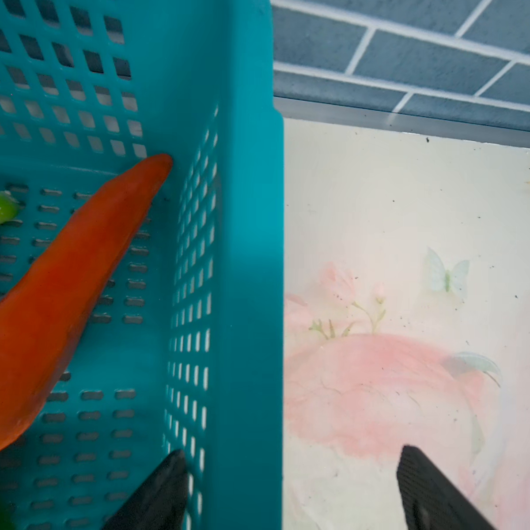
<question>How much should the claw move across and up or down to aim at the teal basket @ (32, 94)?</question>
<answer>left: 11.4 centimetres, up: 10.1 centimetres</answer>
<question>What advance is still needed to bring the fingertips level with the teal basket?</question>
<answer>9.5 centimetres</answer>
